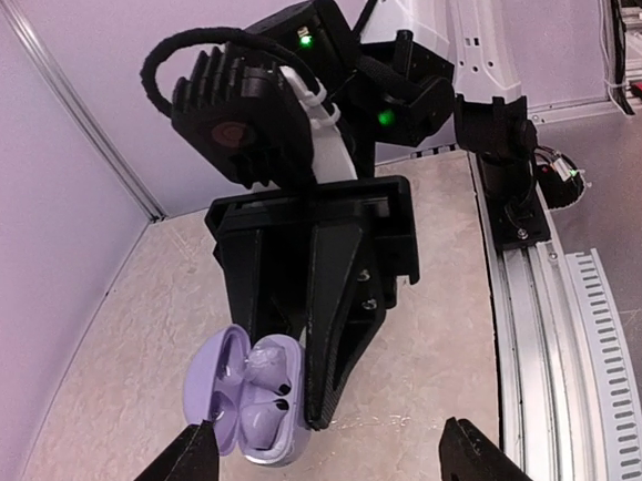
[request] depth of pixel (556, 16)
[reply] approx. 46.9cm
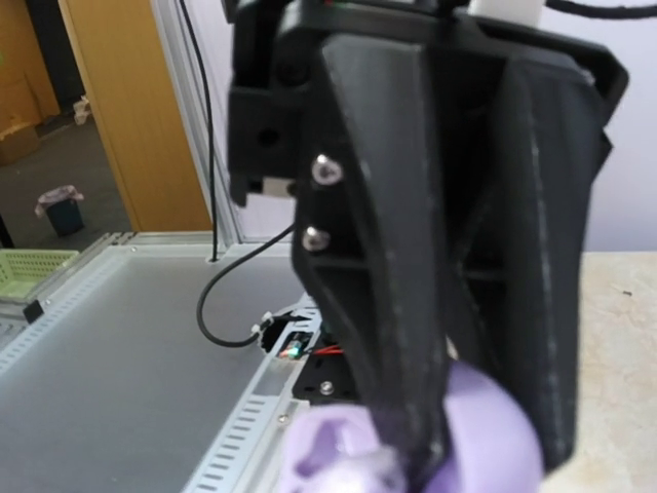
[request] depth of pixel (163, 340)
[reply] approx. 58.4cm
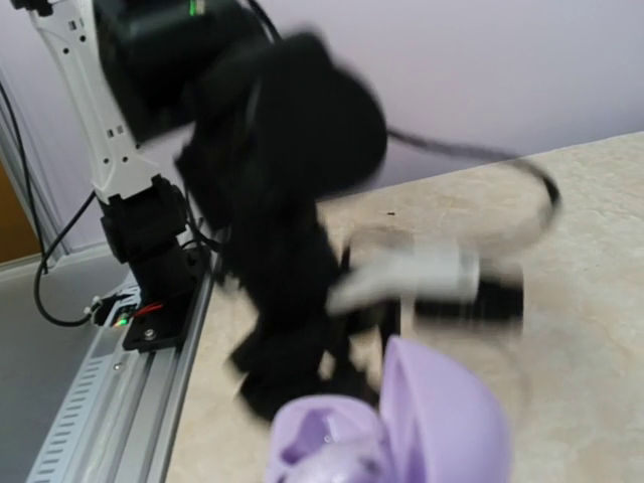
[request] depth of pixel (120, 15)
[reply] approx. 22.9cm
